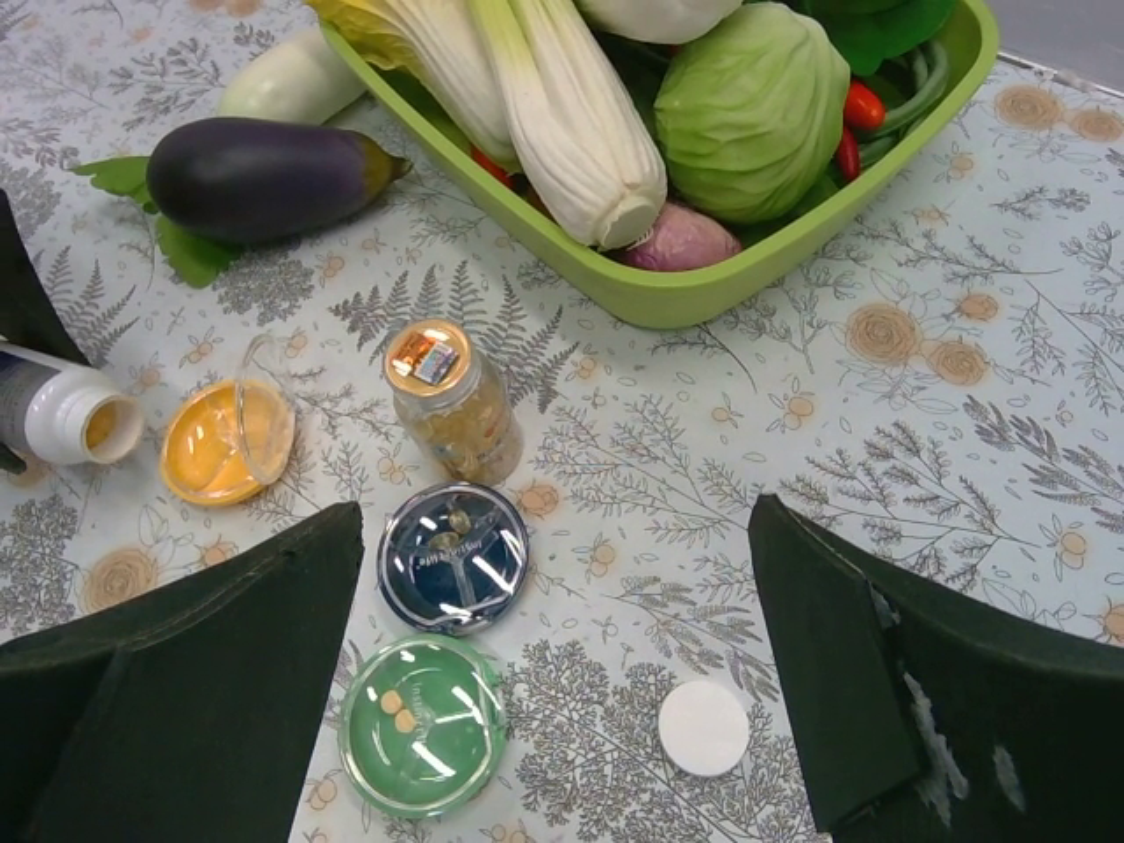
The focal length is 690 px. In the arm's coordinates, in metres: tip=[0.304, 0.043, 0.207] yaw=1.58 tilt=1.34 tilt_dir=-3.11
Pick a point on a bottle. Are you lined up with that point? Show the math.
Bottle: pixel (64, 413)
Spot straight below the gripper: (601, 657)
Offset right in the picture ≈ -0.247 m
Offset up in the picture ≈ 0.101 m
Picture right, in the arm's axes = (cos(yaw), sin(yaw)) = (cos(1.58), sin(1.58)) = (-0.009, 1.000)
Picture up, in the arm's axes = (-sin(yaw), cos(yaw)) = (-1.000, -0.009)
Move = offset right × picture right + offset up × picture up = -0.247 × (-0.009, 1.000) + 0.101 × (-1.000, -0.009) = (-0.099, -0.248) m
Target = tip + move = (0.304, 0.043) + (-0.099, -0.248) = (0.205, -0.205) m
Length of the move = √((-0.099)² + (-0.248)²) = 0.267 m
Lined up (within 0.02 m)? 0.267 ≥ 0.02, so no
